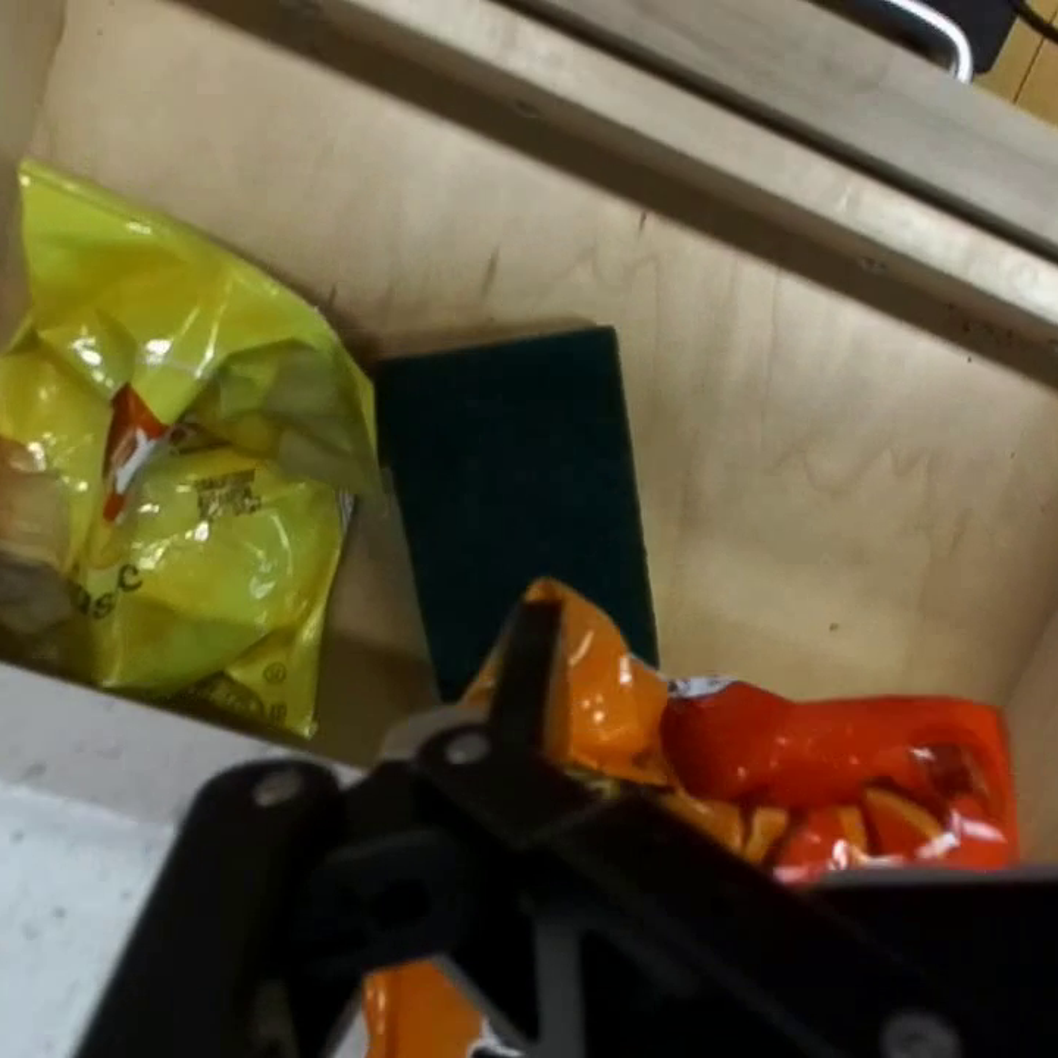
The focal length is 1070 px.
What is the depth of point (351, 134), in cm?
29.8
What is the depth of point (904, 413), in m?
0.34
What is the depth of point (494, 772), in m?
0.11
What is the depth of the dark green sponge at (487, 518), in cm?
31.0
